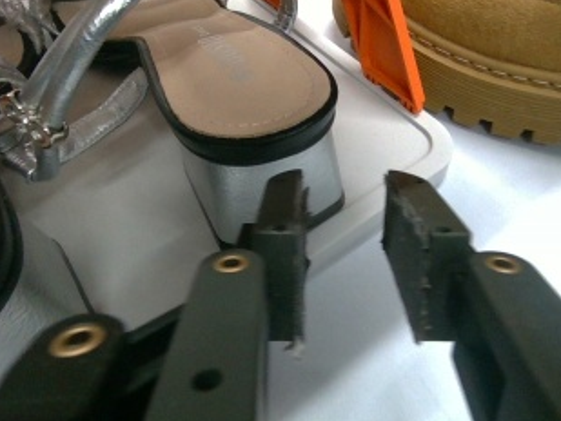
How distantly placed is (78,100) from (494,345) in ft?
0.685

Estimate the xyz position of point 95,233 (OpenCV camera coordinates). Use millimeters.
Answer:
(-69, 9, 156)

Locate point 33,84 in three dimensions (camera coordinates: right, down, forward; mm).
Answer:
(-58, -30, 99)

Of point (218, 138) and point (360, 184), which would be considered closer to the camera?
point (218, 138)

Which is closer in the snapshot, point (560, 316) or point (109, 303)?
point (560, 316)

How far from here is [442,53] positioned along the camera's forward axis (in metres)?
0.176

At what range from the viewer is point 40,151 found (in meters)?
0.109

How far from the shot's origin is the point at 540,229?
0.506 ft

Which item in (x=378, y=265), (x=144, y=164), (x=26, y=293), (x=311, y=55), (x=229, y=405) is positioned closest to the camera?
(x=229, y=405)

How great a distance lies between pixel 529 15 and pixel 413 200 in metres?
0.120

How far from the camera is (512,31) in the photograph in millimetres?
155

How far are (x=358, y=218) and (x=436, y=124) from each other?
6.6 centimetres

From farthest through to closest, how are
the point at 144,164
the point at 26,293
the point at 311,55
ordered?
the point at 144,164 → the point at 311,55 → the point at 26,293

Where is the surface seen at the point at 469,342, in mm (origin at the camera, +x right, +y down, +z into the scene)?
(36, 25, 71)

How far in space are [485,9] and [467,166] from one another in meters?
0.067

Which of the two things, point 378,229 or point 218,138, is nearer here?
point 218,138

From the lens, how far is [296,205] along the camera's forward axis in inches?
3.50

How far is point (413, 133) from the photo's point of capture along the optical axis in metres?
0.176

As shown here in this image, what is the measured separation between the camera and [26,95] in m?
0.100

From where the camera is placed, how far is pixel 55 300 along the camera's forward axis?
116 millimetres

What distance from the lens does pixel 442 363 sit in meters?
0.128

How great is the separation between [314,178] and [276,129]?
2.9cm

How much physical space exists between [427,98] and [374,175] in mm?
60
